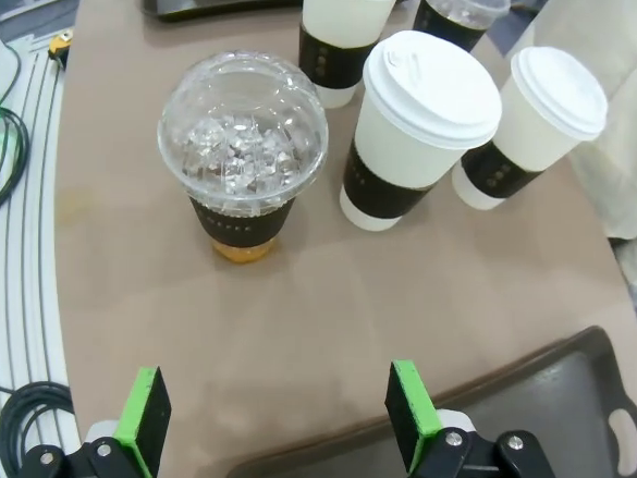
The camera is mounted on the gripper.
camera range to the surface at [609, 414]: 30.4 cm
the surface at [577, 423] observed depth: 30.2 cm
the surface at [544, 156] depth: 27.6 cm
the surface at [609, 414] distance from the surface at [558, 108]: 31.6 cm
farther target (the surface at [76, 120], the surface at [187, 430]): The surface at [76, 120]
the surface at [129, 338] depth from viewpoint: 28.5 cm
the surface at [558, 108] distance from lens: 23.1 cm
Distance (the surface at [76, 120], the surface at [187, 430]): 33.1 cm
